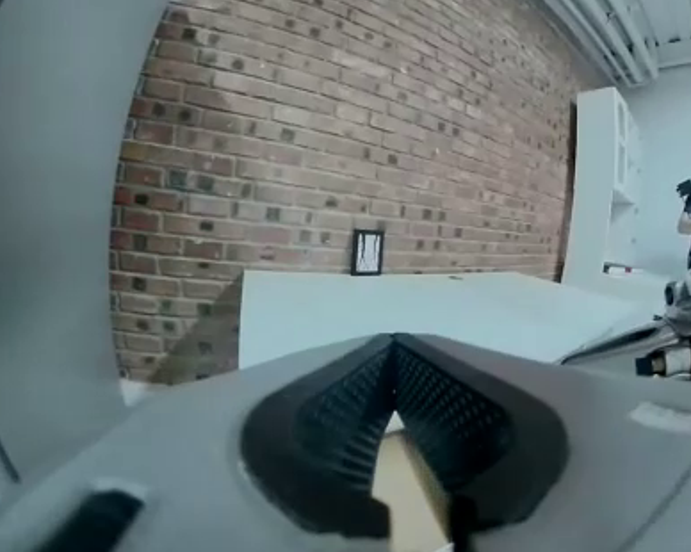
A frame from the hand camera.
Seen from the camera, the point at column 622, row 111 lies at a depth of 0.95 m.
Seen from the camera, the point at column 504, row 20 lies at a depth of 0.81 m.
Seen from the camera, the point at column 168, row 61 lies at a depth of 0.53 m.
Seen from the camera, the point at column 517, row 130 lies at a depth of 1.03 m.
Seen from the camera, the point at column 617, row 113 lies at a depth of 0.90 m.
